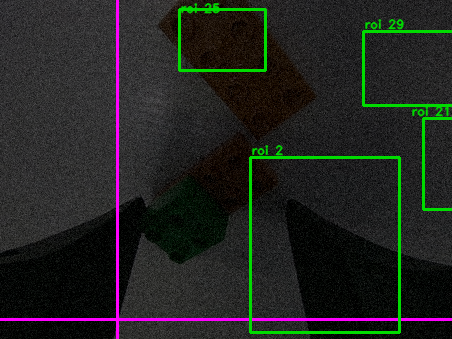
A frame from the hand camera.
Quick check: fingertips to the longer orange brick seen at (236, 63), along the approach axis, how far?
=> 23 mm
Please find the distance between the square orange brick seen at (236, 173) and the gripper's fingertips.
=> 27 mm
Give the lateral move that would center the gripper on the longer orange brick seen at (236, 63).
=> right: 10 mm
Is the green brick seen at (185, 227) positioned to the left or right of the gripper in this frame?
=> left
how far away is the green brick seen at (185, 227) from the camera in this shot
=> 129 mm
